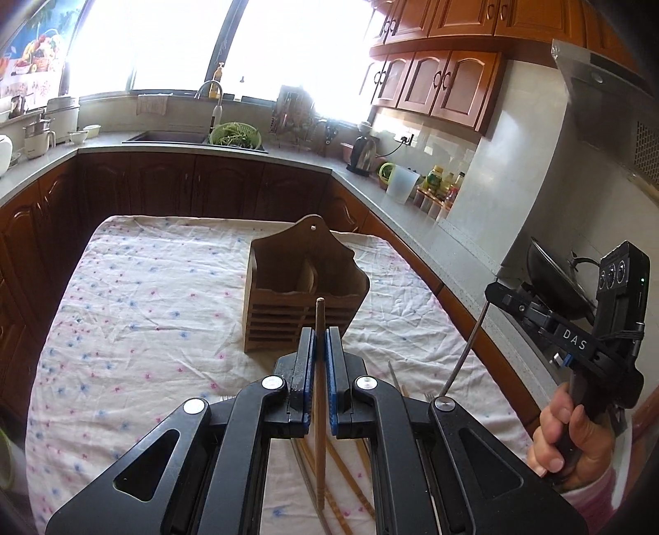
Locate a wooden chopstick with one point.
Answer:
(320,395)

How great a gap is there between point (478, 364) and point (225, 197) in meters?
1.276

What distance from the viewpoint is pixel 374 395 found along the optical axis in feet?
0.235

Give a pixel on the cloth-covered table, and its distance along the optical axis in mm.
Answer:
(144, 309), 325 mm

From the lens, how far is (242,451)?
0.049 metres

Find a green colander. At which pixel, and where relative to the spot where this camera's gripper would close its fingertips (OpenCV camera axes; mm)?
(236,136), offset (-467, -809, 1146)

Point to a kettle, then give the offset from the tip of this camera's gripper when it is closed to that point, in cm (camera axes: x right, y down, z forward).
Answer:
[363, 154], offset (26.9, -70.7, 123.2)

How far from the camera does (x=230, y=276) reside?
0.449 m

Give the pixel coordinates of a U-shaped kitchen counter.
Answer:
(412,214)

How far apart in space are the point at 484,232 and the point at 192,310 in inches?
38.28

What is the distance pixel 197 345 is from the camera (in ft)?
1.026

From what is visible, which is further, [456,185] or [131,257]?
[456,185]

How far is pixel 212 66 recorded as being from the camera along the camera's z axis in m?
1.255

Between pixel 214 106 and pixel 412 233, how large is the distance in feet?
4.788

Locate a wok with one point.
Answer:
[556,280]

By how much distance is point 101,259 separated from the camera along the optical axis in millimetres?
364

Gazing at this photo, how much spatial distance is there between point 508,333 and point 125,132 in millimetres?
2103

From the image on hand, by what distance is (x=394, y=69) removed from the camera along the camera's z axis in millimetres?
1177

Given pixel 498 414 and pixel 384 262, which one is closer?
pixel 498 414

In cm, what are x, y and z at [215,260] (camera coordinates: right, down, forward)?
(-20.0, -1.9, 47.6)

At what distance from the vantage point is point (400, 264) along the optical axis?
0.680 metres

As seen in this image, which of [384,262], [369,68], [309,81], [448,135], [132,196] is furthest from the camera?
[309,81]

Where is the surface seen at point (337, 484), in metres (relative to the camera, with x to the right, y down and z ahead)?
(0.024, 0.244, 0.211)
